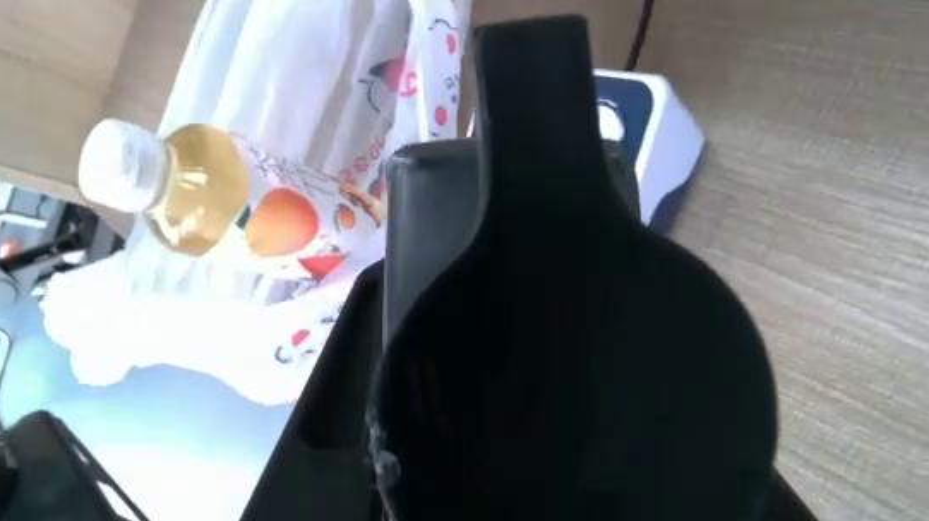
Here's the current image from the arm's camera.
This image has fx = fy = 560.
Is the bottle down or up from the bag at [323, 76] as it appears in the image? Return JSON. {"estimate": "down"}
I'm curious, is the bottle wider than 100 mm? Return JSON. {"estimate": false}
